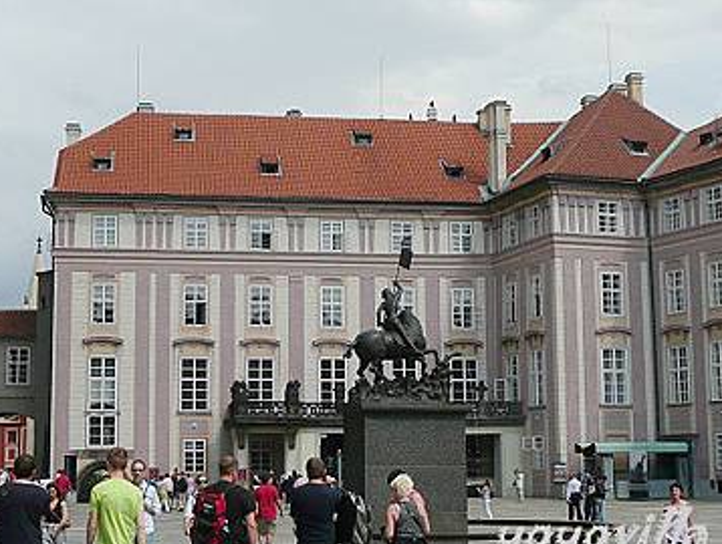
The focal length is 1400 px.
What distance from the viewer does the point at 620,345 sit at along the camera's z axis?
63.5 m

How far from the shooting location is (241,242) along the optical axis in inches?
2637

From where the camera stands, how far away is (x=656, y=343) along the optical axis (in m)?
63.7

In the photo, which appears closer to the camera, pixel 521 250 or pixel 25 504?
pixel 25 504

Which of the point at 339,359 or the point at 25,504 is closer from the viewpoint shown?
the point at 25,504

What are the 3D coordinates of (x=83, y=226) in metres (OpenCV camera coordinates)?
(-13.04, -2.13, 65.54)

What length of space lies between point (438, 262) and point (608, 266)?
9.02m

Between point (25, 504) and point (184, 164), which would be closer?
point (25, 504)

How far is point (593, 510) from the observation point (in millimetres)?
35328

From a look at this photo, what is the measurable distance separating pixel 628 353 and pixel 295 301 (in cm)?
1580

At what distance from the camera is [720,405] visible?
195ft

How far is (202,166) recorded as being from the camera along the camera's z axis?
68.5 metres

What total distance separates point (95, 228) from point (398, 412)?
48.7 metres

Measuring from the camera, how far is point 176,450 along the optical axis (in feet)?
210

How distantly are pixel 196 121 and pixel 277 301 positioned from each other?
37.0ft

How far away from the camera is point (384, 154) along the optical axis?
236 ft

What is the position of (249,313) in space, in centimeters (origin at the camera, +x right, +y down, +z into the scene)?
(-534, 197, 6651)

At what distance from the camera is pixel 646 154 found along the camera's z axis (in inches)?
2615

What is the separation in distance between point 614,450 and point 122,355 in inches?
897

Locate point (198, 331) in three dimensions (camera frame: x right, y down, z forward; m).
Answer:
(-7.66, 2.81, 65.76)

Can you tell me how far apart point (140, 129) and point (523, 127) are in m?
20.3
